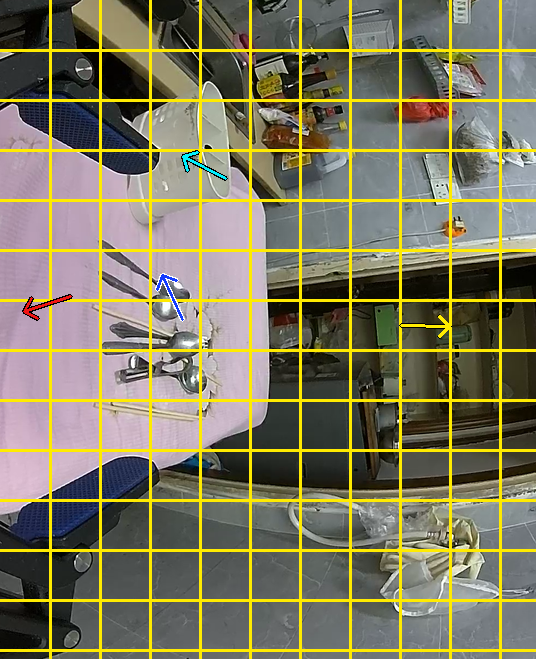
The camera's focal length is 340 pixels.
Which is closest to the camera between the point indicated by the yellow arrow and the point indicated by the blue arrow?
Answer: The point indicated by the blue arrow
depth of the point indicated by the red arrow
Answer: About 24.9 cm
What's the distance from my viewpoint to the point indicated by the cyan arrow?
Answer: About 36.4 cm
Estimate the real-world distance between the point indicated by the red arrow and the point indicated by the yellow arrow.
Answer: About 224.8 cm
